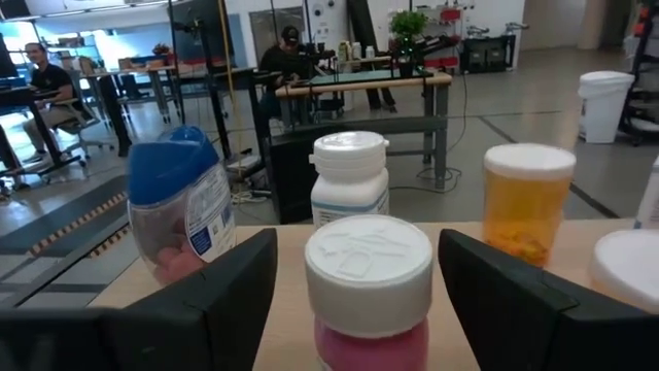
Asked to hand over the right-hand one of the two as seen in the picture, which would you give, the white bottle near [350, 176] or the orange bottle near [527, 201]? -> the orange bottle
To avoid crossing, the arm entering from the image's right edge should take which object, the white bottle near [350, 176] or the blue-capped bottle near [181, 210]? -> the white bottle
A speaker who always confuses left and right asks for 'the left one' of the blue-capped bottle near [181, 210] and the orange bottle near [527, 201] in this picture. Which do they actually want, the blue-capped bottle near [181, 210] or the orange bottle near [527, 201]? -> the orange bottle
